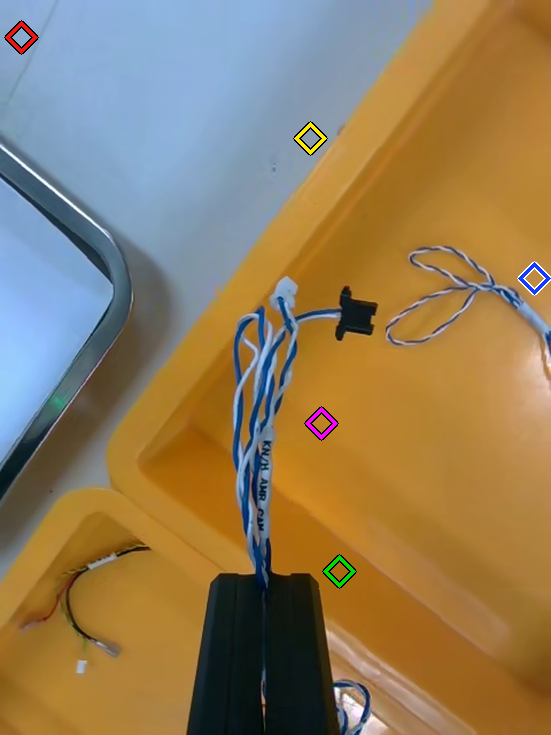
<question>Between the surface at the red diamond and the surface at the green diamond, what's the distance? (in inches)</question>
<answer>roughly 13.4 in</answer>
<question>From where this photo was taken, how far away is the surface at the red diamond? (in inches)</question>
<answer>roughly 9.4 in</answer>
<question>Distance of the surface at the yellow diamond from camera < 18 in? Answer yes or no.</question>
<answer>yes</answer>
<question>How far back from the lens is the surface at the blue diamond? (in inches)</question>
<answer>roughly 9.1 in</answer>
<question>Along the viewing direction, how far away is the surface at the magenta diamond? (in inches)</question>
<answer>roughly 10.4 in</answer>
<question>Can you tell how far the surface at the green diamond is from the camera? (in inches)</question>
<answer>roughly 10.1 in</answer>
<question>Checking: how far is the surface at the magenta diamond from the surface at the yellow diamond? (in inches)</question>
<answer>roughly 6.1 in</answer>
